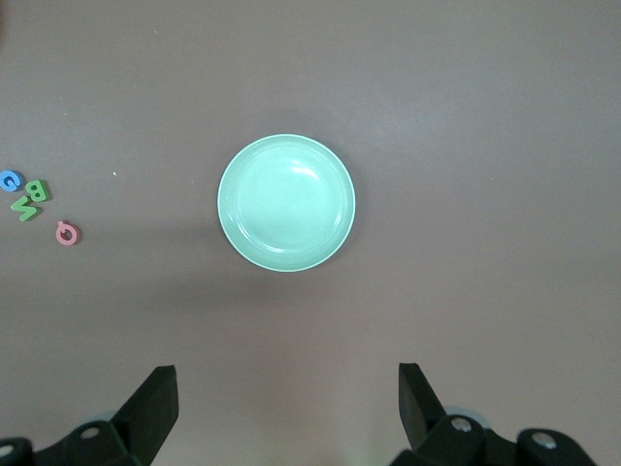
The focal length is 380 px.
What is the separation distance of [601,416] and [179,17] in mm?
901

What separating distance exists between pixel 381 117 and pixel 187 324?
43.8 centimetres

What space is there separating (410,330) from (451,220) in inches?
7.22

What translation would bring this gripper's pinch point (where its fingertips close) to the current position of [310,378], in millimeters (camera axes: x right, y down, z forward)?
(6, 175, 448)

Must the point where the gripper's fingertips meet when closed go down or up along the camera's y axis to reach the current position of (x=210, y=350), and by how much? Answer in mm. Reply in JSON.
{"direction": "down", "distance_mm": 129}

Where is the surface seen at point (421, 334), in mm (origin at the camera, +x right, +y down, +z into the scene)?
(173, 159, 595)

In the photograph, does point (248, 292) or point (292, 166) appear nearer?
point (292, 166)

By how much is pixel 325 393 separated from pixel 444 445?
560 mm

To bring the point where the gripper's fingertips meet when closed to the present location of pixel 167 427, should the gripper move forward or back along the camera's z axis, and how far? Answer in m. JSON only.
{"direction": "back", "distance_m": 0.027}

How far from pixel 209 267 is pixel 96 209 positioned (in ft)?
0.632

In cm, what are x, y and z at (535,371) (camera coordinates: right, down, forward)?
(35.9, 22.1, 60.1)

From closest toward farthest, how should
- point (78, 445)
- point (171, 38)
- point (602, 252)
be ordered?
point (78, 445)
point (171, 38)
point (602, 252)

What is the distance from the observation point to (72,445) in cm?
9.9

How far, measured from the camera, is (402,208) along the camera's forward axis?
562 mm

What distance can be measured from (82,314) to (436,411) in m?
0.641

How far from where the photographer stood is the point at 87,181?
0.564 metres

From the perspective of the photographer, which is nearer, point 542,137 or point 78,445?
point 78,445

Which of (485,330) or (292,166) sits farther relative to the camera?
(485,330)

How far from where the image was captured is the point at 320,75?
1.746ft

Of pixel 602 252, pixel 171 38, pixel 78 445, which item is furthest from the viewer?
pixel 602 252

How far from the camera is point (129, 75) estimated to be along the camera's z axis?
0.537 m

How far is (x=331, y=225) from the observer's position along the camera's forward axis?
1.842 feet

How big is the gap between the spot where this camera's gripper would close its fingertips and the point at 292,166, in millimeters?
420

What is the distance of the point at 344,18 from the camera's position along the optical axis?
0.519 metres

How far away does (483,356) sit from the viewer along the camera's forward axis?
599mm

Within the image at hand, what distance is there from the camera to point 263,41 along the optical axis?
526 mm

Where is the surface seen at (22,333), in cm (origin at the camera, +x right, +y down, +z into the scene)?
(-47.6, 16.2, 61.0)
